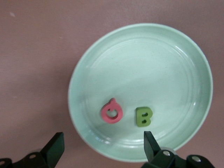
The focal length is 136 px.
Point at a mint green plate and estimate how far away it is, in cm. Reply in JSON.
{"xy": [182, 62], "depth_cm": 19.3}
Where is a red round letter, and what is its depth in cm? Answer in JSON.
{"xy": [112, 112], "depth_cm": 20.7}
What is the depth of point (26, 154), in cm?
22.0
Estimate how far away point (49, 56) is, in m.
0.185
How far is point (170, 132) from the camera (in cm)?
21.6
